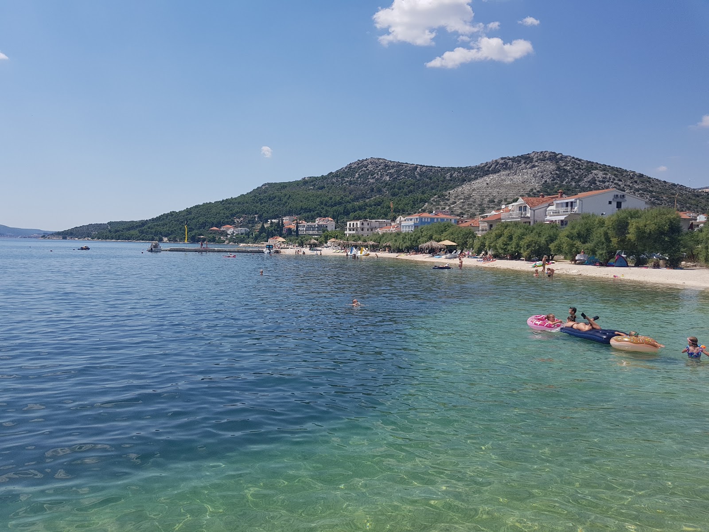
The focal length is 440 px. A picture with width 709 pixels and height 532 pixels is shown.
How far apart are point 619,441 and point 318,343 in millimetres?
12363

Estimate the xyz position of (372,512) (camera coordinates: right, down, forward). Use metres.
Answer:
(0.30, 4.14, 7.42)

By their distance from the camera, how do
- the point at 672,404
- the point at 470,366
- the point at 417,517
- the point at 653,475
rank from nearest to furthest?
the point at 417,517 → the point at 653,475 → the point at 672,404 → the point at 470,366

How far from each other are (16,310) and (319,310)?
18.5 m

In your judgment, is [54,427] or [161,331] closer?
[54,427]

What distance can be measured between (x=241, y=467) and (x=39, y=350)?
44.6 feet

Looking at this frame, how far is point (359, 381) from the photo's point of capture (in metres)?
14.4

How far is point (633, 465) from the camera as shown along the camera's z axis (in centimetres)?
907

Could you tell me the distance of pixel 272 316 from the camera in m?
26.7

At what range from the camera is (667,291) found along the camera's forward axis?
39.8 m

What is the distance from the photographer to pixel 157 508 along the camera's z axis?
24.4ft

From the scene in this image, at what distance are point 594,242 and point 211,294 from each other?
5019 centimetres

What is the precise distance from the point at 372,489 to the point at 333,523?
1224 millimetres

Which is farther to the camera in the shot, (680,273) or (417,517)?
(680,273)

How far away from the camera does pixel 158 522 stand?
7051 mm

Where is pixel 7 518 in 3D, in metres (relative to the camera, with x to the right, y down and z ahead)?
(-5.53, 4.02, 7.04)

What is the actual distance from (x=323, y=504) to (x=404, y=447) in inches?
106

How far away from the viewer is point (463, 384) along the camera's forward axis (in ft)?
46.6

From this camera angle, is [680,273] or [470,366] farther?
[680,273]

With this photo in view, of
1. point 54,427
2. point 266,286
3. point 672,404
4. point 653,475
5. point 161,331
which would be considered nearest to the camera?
point 653,475

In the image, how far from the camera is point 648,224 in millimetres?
51969

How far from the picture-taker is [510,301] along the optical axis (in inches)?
1299

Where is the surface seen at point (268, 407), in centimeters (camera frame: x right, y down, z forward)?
(-235, 386, 1207)
